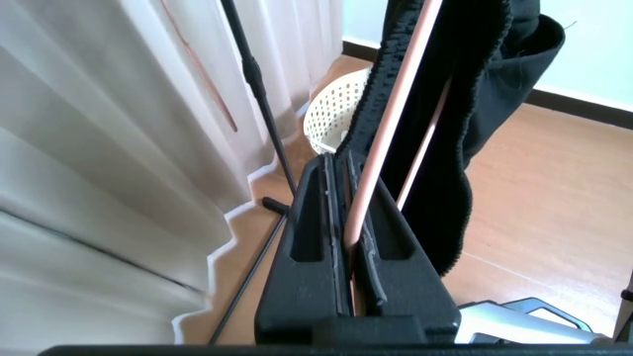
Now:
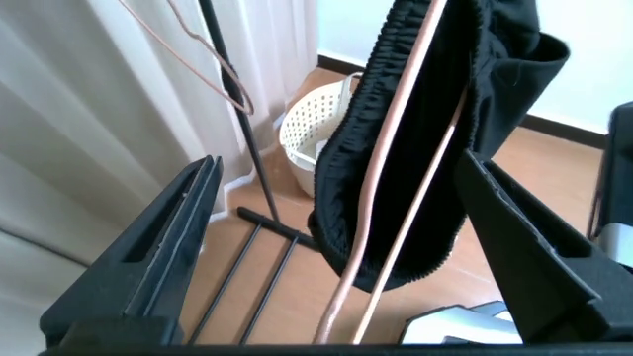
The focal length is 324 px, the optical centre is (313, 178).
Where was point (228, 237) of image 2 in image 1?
[254, 228]
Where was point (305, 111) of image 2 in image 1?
[329, 100]
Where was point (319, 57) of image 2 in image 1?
[344, 44]
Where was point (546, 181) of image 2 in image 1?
[589, 170]
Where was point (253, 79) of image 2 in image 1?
[277, 68]
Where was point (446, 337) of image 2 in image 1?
[476, 334]
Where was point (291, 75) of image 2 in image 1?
[315, 63]
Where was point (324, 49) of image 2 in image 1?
[349, 35]
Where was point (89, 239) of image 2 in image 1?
[121, 230]
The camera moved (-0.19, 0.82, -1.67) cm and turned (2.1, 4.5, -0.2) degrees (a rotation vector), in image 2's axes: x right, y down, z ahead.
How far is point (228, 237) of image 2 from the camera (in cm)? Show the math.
Match in image 1: (254, 228)
Lens distortion: small
Without the rotation = (254, 228) rotated by (-2.1, -4.5, 0.2) degrees = (227, 241)
Shift in y = 241 - 237 = 4 px, too small to triangulate
Depth by eye ≈ 135.9 cm
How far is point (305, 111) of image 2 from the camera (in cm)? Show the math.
Match in image 1: (329, 100)
Lens distortion: small
Without the rotation = (329, 100) rotated by (-2.1, -4.5, 0.2) degrees = (304, 113)
Shift in y = 113 - 111 = 2 px, too small to triangulate
Depth by eye ≈ 136.1 cm
